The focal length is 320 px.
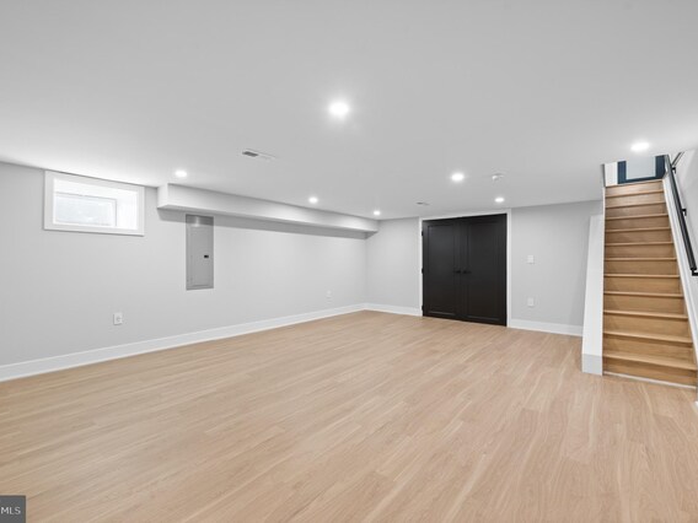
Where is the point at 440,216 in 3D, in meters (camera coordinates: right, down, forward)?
(1.99, -0.98, 7.08)

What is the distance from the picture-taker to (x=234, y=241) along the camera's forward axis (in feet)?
17.4

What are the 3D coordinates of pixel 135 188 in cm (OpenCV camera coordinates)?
(-288, -98, 415)

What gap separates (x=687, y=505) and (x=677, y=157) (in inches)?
183

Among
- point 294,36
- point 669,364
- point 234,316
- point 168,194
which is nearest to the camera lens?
point 294,36

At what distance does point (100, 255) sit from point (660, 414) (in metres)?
5.87

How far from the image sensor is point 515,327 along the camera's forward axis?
615cm

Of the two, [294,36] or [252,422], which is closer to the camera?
[294,36]

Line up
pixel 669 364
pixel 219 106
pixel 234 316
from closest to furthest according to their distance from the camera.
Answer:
1. pixel 219 106
2. pixel 669 364
3. pixel 234 316

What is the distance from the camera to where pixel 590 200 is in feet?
18.1

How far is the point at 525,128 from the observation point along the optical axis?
8.23 feet

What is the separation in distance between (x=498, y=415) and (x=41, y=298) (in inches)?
187

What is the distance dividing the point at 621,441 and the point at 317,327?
4.49m

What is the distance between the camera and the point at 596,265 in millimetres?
4331

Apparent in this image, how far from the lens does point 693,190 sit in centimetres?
360

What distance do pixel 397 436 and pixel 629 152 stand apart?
10.8 feet

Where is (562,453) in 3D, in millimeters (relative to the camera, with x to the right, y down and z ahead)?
(1370, 1242, 2120)

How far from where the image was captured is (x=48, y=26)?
131 centimetres

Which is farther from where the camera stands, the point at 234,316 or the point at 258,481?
the point at 234,316

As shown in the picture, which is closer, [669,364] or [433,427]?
[433,427]

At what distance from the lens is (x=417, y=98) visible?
2022 mm

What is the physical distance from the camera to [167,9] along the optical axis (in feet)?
4.08

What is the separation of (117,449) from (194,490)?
30.9 inches
